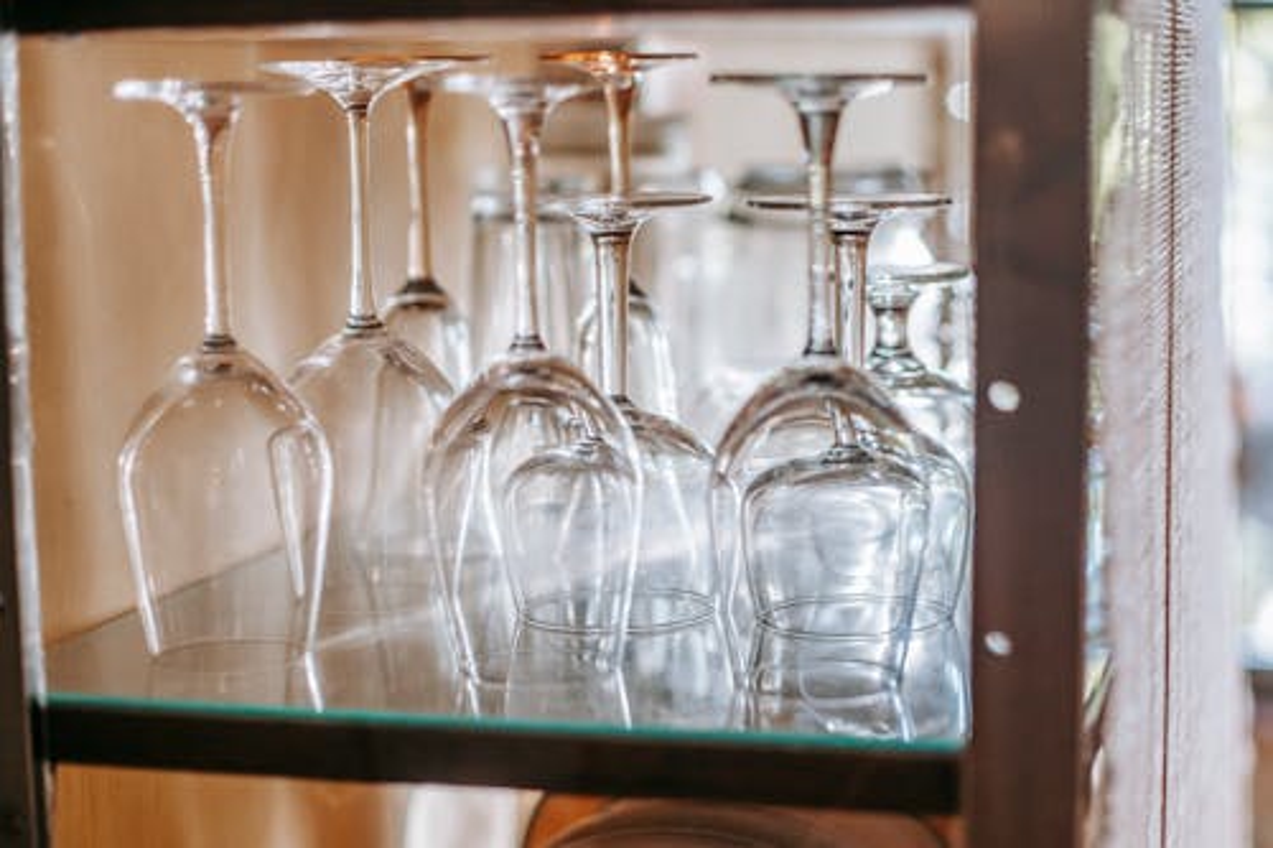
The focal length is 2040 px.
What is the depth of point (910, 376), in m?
1.136
